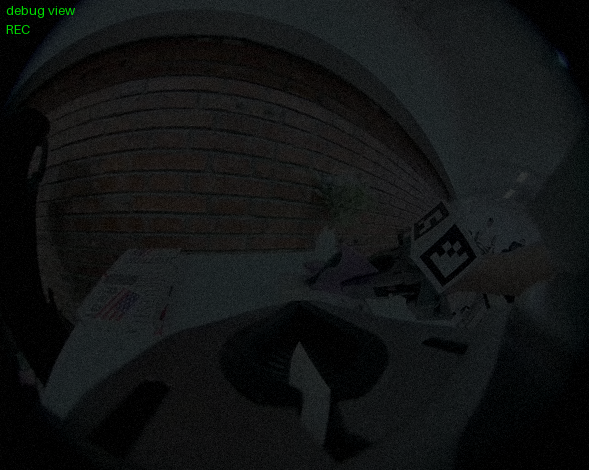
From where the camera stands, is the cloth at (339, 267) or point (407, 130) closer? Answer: the cloth at (339, 267)
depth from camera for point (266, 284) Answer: 0.326 m
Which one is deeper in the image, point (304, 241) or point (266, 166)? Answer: point (304, 241)
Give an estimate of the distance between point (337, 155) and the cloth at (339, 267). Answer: 0.445 m
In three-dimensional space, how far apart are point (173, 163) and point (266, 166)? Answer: 0.263 m
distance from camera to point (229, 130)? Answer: 0.309 m
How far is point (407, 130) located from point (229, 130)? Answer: 0.850 m
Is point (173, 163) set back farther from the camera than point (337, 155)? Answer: no
